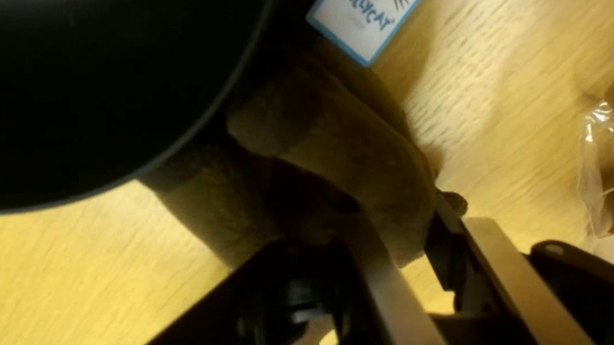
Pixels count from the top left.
If I drew a straight line from the whole Jellycat tag at (370,15) to the brown plush toy at (349,149), how long would it be?
A: 1.5 cm
B: 5.0 cm
C: 0.8 cm
D: 2.8 cm
B
Quick one: depth of the brown plush toy at (349,149)?
A: 12.5 cm
B: 18.3 cm
A
Quick one: depth of the whole Jellycat tag at (370,15)?
A: 28.9 cm
B: 59.3 cm
C: 14.1 cm
C
